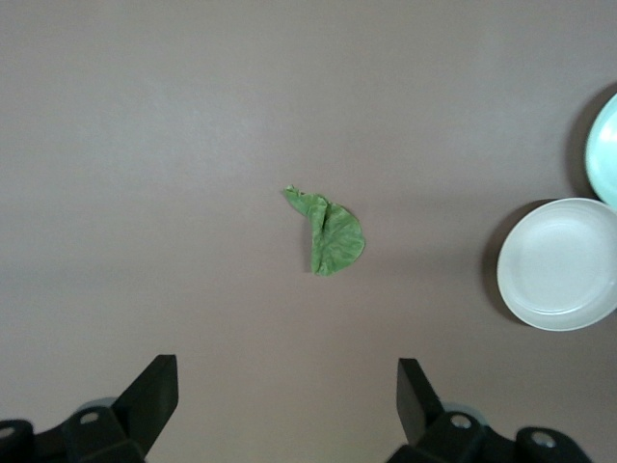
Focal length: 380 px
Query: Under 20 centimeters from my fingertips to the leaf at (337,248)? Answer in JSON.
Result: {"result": false}
